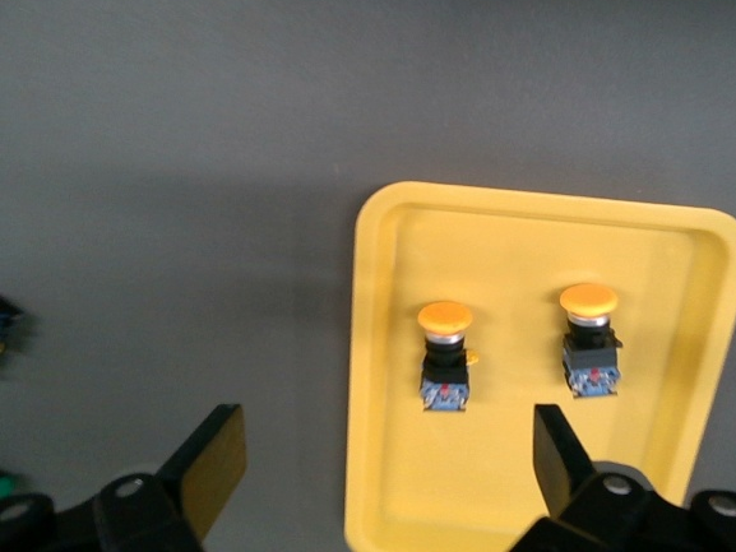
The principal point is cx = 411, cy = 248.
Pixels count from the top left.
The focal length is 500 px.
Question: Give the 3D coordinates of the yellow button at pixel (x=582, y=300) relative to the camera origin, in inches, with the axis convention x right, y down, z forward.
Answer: (4.7, 1.5, 13.7)

